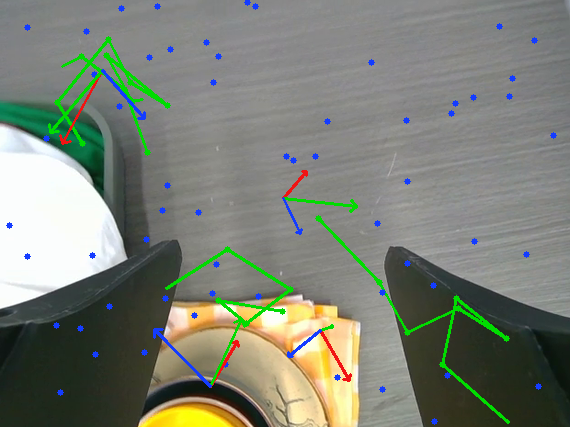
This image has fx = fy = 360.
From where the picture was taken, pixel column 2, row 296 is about 280 millimeters away.
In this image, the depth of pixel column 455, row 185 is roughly 382 millimeters.
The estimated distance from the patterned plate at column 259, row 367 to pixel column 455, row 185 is 275 millimeters.
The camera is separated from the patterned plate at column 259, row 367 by 340 millimeters.
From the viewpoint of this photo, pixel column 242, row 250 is 379 millimeters away.
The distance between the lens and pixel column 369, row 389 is 354 millimeters.
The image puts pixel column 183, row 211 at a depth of 388 millimeters.
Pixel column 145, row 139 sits 403 millimeters from the camera.
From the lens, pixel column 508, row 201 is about 377 millimeters away.
